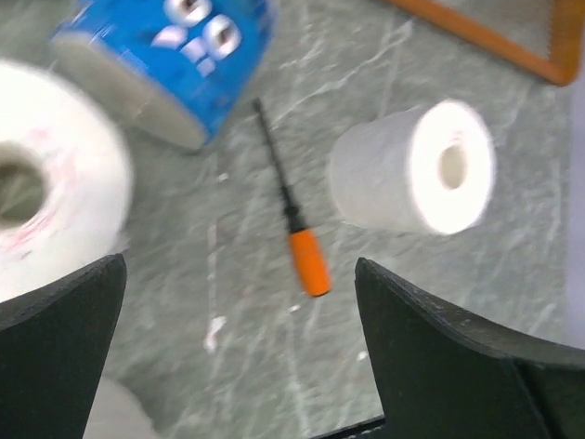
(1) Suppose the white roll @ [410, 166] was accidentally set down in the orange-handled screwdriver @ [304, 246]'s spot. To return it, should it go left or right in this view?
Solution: Right
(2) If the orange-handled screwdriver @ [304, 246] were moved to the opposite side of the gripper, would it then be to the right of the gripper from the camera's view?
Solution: No
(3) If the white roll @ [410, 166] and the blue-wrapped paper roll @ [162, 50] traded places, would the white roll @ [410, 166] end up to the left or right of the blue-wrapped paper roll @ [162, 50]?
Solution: Left
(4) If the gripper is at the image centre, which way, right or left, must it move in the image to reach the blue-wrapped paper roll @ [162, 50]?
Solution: Left
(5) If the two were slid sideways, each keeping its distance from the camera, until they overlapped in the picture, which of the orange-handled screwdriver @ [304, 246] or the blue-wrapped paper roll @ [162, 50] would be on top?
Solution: The blue-wrapped paper roll
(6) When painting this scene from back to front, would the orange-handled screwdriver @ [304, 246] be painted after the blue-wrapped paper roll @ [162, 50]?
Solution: No
